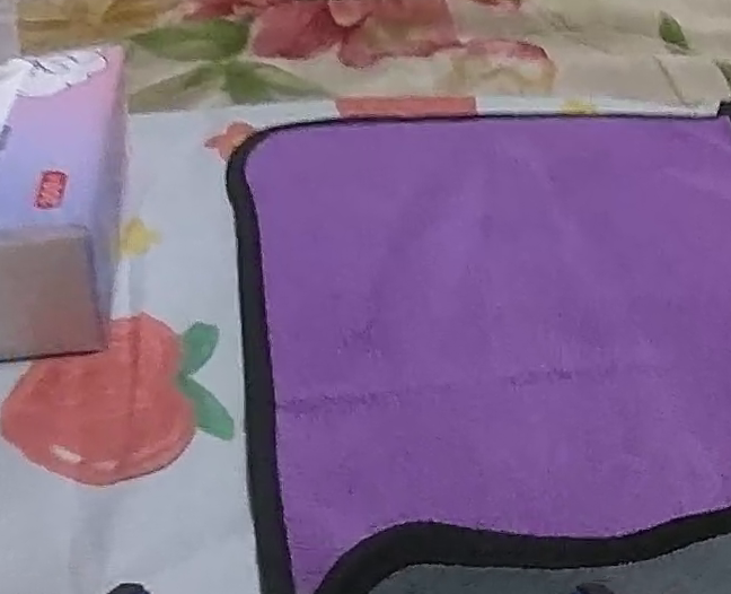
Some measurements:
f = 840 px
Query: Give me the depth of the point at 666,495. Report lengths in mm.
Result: roughly 250 millimeters
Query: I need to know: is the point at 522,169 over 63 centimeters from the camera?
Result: no
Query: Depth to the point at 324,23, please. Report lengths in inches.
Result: roughly 22.8 inches
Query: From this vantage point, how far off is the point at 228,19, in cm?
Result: roughly 56.8 centimeters
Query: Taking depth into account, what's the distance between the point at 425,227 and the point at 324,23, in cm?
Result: roughly 28.3 centimeters
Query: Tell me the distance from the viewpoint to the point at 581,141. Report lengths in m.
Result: roughly 0.428 meters
